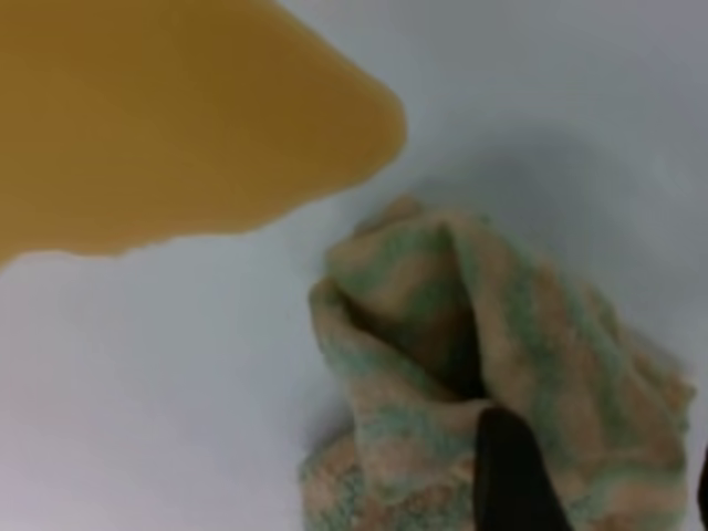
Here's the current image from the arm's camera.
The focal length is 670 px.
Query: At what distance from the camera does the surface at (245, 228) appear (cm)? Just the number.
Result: 19.4
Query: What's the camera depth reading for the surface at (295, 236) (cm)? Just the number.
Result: 19.4
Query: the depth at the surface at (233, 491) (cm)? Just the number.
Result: 20.5
